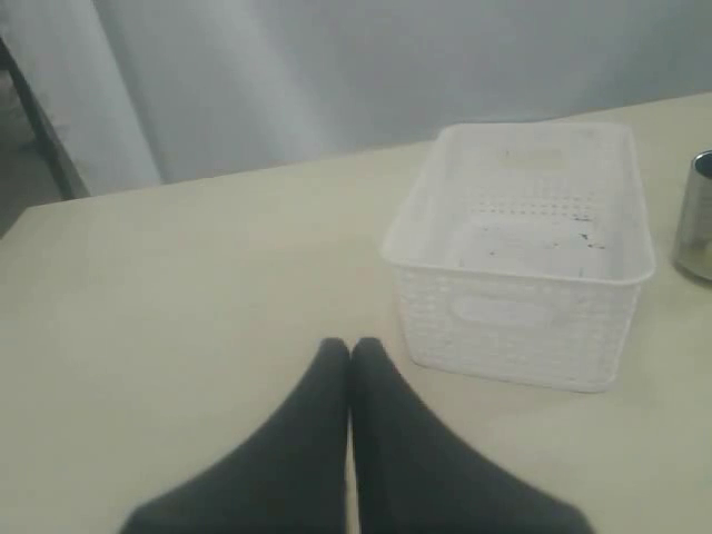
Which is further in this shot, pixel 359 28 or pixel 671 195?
pixel 359 28

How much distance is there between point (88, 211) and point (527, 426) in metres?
0.533

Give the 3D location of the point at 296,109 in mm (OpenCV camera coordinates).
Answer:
(-89, -207, 851)

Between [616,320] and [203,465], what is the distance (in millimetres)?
246

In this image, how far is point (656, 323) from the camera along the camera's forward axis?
0.373 meters

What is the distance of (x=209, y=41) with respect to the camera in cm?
78.4

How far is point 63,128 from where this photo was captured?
2.466 feet

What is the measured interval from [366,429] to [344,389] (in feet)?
0.038

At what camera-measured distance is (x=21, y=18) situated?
2.200 ft

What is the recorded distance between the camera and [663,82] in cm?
89.0

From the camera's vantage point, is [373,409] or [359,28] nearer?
[373,409]

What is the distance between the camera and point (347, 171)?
0.641 meters

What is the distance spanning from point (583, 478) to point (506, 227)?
246mm

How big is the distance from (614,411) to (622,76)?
0.724m

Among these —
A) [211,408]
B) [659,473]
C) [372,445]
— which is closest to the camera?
[372,445]

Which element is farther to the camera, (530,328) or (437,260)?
(437,260)

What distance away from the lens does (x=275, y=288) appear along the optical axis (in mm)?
461

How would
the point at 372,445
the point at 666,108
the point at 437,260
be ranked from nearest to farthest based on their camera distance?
the point at 372,445 → the point at 437,260 → the point at 666,108

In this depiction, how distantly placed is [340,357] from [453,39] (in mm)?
809

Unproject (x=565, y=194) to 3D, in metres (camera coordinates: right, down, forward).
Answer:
(0.184, -0.042, 0.478)

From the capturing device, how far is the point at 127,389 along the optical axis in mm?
383

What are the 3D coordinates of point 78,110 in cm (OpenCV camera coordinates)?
(-37.1, -17.7, 74.3)

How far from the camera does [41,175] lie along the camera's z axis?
2.917ft
